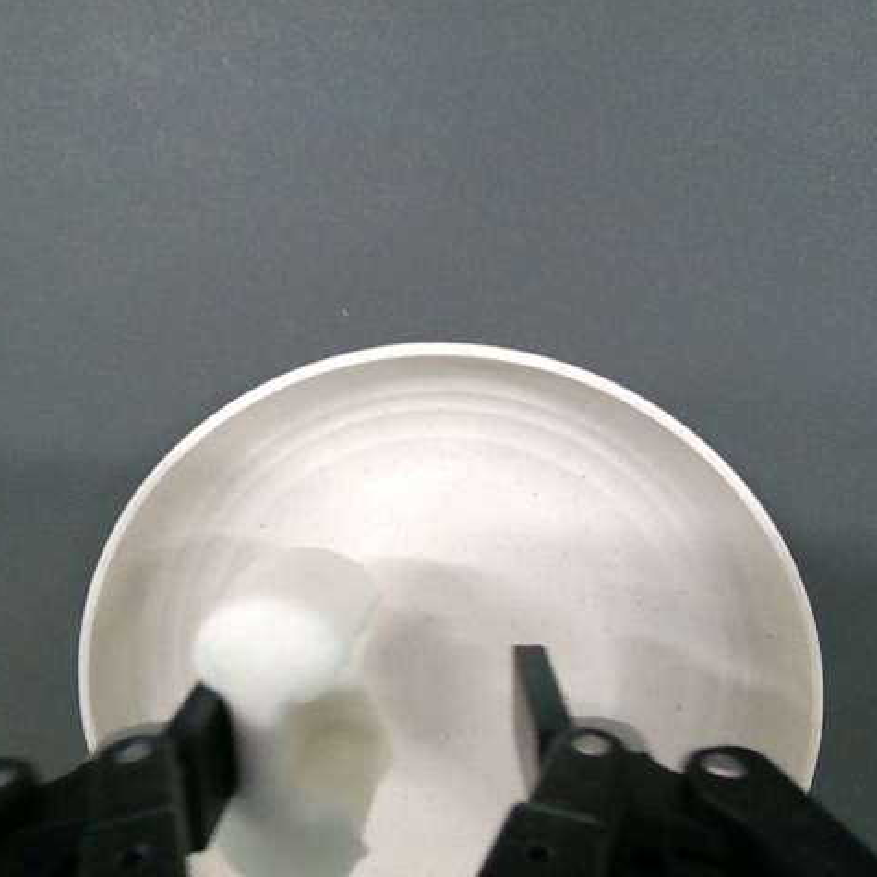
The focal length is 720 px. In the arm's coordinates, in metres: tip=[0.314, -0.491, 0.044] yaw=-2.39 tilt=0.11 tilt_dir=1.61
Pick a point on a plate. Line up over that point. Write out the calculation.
Plate: at (519, 499)
Going straight down, the gripper lands at: (403, 630)
Gap right in the picture ≈ 0.034 m
Gap up in the picture ≈ 0.039 m
Picture right, in the arm's axes = (cos(yaw), sin(yaw)) = (cos(-2.39), sin(-2.39)) = (-0.731, -0.683)
Picture up, in the arm's axes = (-sin(yaw), cos(yaw)) = (0.683, -0.731)
Move = gap right * picture right + gap up * picture up = 0.034 * (-0.731, -0.683) + 0.039 * (0.683, -0.731) = (0.002, -0.052) m
New position = tip + move = (0.314, -0.491) + (0.002, -0.052) = (0.316, -0.543) m
Distance to move = sqrt(0.002^2 + (-0.052)^2) = 0.052 m
Lined up already (within 0.02 m)? 0.052 >= 0.02, so no
